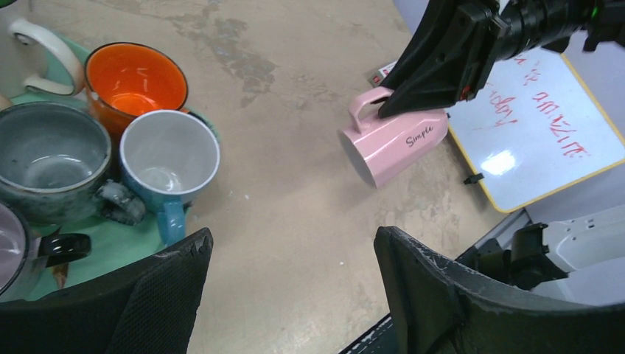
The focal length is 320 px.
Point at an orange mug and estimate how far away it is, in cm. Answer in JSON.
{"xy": [135, 80], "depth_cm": 33.9}
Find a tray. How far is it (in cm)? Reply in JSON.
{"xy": [124, 243], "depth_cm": 31.9}
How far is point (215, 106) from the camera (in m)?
0.442
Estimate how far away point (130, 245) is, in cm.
32.1
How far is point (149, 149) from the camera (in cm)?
30.6
